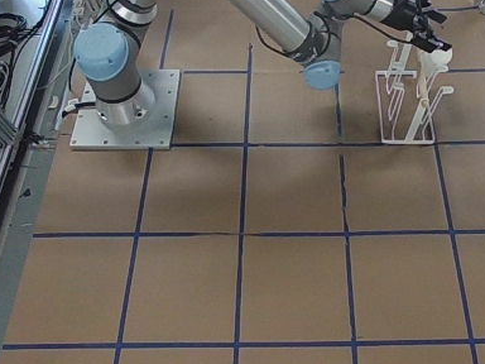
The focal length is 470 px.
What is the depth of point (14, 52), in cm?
220.2
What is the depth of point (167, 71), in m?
1.289
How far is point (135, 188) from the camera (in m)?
1.122
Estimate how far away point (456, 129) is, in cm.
119.5
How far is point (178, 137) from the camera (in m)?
1.194
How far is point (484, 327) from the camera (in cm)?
95.4
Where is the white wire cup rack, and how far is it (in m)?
(404, 116), 1.212 m
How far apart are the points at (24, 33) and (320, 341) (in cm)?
215.8
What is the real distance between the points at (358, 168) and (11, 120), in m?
1.631
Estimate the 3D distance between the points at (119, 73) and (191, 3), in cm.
49.4
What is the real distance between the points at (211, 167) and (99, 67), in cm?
33.9
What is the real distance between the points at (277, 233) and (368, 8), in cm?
53.1
